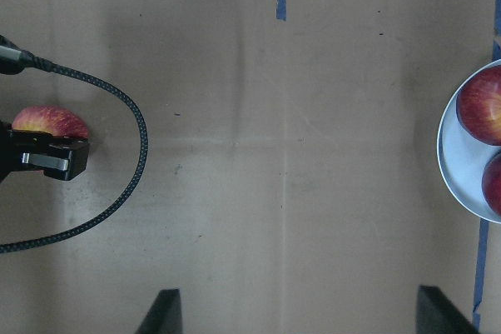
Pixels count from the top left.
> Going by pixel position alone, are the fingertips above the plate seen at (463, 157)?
No.
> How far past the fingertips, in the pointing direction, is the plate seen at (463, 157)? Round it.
27 cm.
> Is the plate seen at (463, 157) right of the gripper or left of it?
Right.
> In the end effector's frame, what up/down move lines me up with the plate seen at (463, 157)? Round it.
3 cm up.
